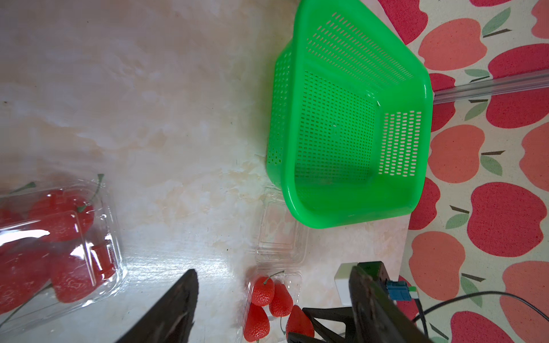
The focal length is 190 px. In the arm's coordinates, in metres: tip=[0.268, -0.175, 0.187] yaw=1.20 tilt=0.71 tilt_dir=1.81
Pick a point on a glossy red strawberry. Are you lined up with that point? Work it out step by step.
Glossy red strawberry: pixel (258, 326)
Where the gripper would land, going straight down: (189, 202)
Gap right in the image ≈ 0.077 m
Gap up in the image ≈ -0.173 m
Image right, in the arm's axes = (cos(yaw), sin(yaw)) = (cos(1.20), sin(1.20)) = (0.362, 0.932)
Image up, in the arm's axes = (-sin(yaw), cos(yaw)) = (-0.932, 0.362)
Move = gap right × image right + gap up × image up = 0.077 × (0.362, 0.932) + (-0.173) × (-0.932, 0.362) = (0.189, 0.009) m
New position = tip + move = (0.268, -0.175) + (0.189, 0.009) = (0.457, -0.166) m
Length of the move = √(0.189² + 0.009²) = 0.189 m
Lined up (within 0.02 m)? 0.189 ≥ 0.02, so no
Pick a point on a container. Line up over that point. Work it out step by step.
Container: pixel (351, 115)
Where the gripper would land, going straight down: (189, 202)
Gap right in the image ≈ 0.319 m
Gap up in the image ≈ 0.126 m
Image right, in the arm's axes = (cos(yaw), sin(yaw)) = (cos(1.20), sin(1.20)) = (0.362, 0.932)
Image up, in the arm's axes = (-sin(yaw), cos(yaw)) = (-0.932, 0.362)
Move = gap right × image right + gap up × image up = 0.319 × (0.362, 0.932) + 0.126 × (-0.932, 0.362) = (-0.002, 0.343) m
New position = tip + move = (0.268, -0.175) + (-0.002, 0.343) = (0.266, 0.168) m
Length of the move = √((-0.002)² + 0.343²) = 0.343 m
Lined up to begin with (within 0.02 m)? 0.343 ≥ 0.02, so no
